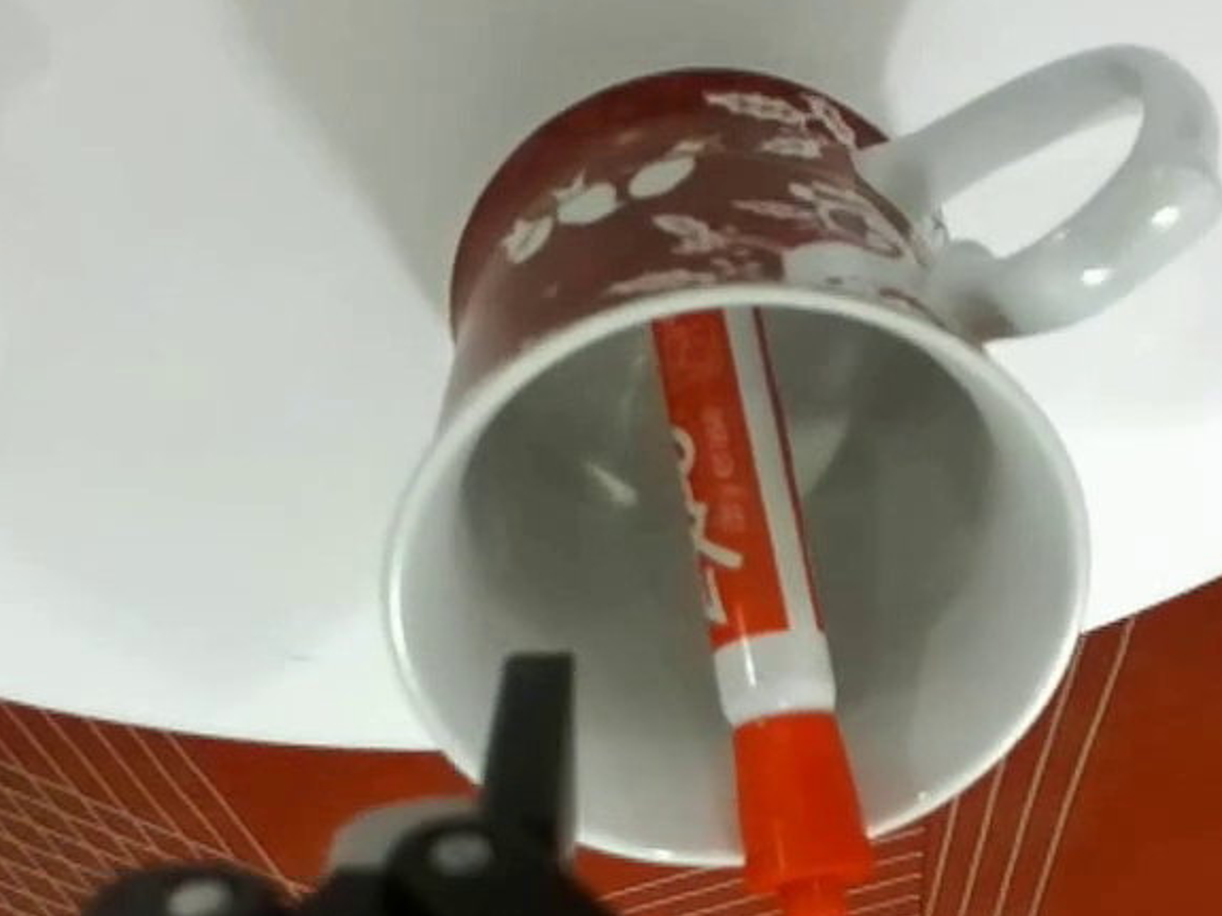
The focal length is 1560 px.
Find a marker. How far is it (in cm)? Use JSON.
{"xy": [770, 655], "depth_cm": 22.5}
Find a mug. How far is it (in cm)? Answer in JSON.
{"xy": [704, 194], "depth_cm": 21.7}
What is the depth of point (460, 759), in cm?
22.6
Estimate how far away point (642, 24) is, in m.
0.26
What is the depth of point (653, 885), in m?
0.77
